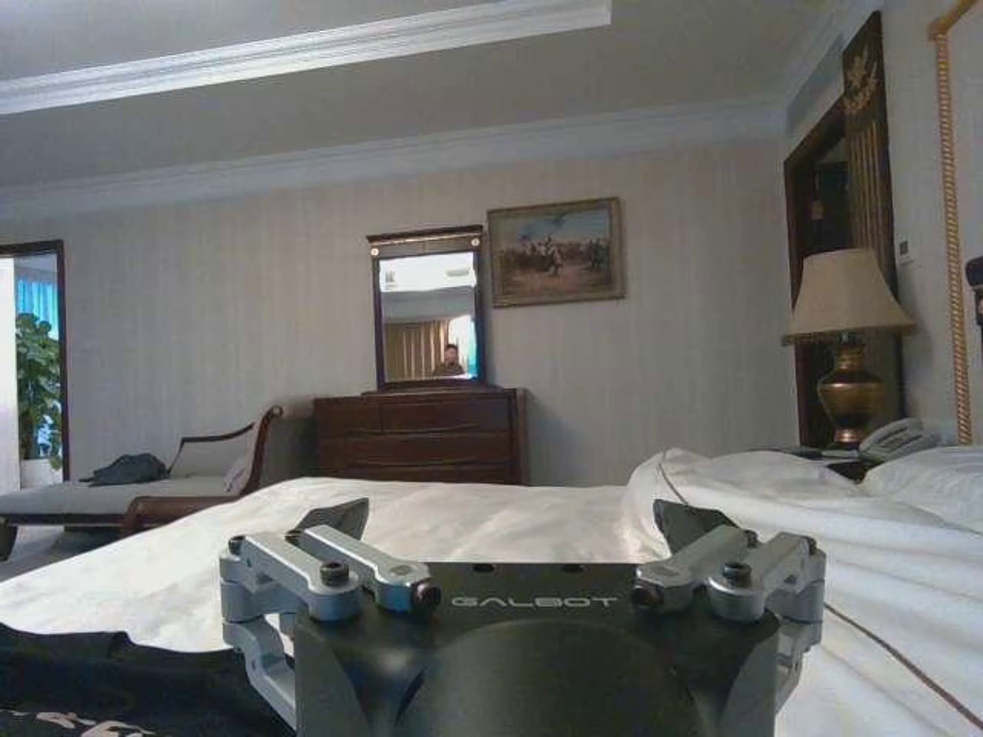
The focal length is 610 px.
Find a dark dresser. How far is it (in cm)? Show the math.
Pixel: (441, 433)
Opposite edges: (317, 436), (526, 436)
Apparent span = 526 - 317 = 209 px
True span: about 116.0 cm
Depth = focal length * true span / apparent span = 610 * 116.0 / 209 = 338.6 cm
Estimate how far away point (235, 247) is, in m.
4.01
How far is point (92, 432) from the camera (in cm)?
415.9
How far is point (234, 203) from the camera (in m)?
4.02
